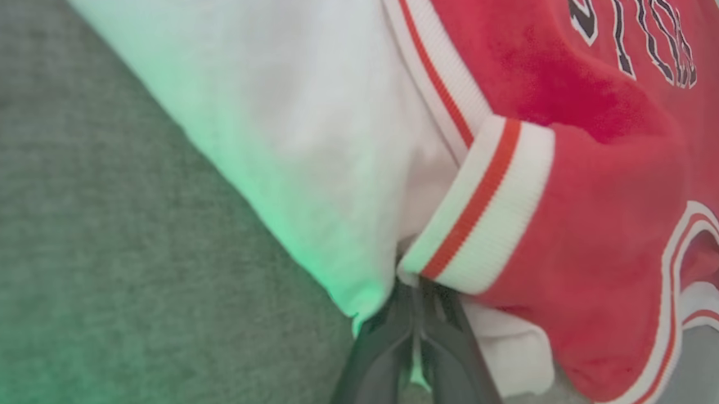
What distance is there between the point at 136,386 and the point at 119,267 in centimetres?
1.7

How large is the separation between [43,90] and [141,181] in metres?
0.017

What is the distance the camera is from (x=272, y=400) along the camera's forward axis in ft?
0.224

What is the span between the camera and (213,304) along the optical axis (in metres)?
0.067

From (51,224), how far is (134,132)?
0.054ft

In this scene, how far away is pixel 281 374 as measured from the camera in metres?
0.070

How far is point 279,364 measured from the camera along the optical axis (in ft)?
0.230

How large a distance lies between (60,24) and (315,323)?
59 millimetres

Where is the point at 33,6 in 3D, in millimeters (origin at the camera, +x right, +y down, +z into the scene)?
(-44, -27, 59)

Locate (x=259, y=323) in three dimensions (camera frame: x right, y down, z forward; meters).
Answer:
(-0.016, 0.020, 0.070)

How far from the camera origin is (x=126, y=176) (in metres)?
0.063

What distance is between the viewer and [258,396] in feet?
0.221

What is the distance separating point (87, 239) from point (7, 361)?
1.7 centimetres

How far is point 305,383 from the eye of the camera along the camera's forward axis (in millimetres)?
72

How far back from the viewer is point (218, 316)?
0.067 m

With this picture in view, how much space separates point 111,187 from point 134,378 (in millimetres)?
27

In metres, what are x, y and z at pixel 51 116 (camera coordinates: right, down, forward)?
(-0.041, -0.012, 0.059)

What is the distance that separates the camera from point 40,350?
2.18 inches
